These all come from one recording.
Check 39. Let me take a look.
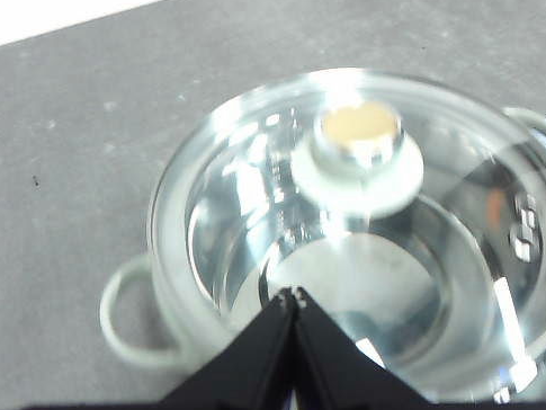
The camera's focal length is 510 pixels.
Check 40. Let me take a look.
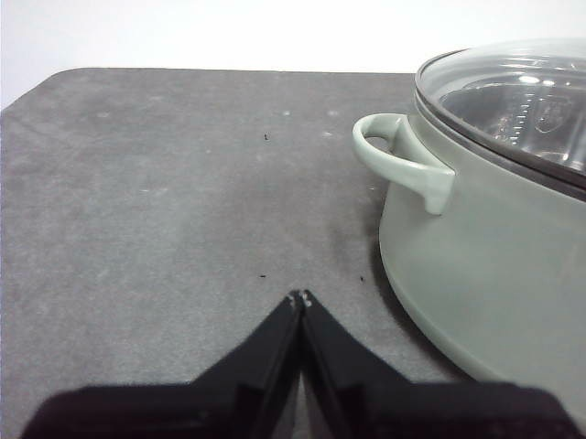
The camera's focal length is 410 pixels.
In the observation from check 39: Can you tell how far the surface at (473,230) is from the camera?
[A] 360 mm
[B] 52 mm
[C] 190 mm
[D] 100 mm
A
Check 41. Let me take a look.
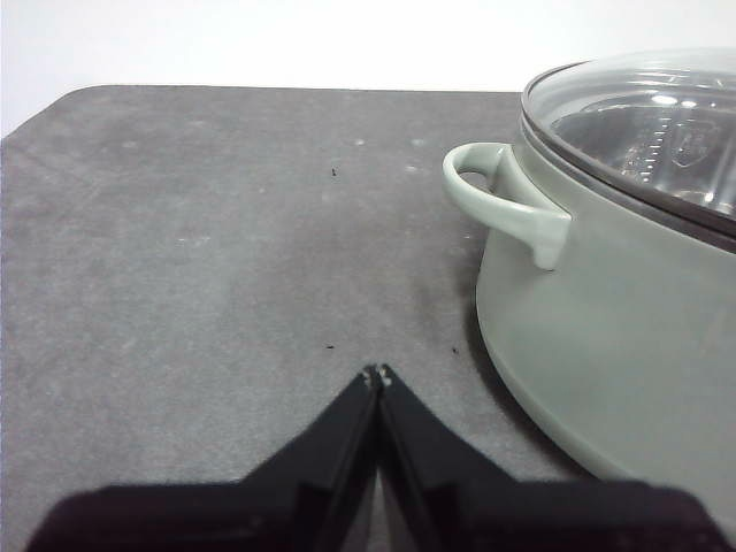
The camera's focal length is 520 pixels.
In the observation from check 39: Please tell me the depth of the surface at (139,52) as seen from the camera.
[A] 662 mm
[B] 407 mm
A
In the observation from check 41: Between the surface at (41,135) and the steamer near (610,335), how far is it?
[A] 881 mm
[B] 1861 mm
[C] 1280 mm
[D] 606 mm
D
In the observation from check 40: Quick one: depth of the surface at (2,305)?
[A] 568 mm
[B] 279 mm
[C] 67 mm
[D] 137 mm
B
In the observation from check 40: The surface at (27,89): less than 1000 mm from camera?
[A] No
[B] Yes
B
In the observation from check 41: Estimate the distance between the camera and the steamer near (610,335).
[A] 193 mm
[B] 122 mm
A
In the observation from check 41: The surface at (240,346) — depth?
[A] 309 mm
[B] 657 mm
A
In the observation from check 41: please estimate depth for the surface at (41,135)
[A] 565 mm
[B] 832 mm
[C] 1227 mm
A
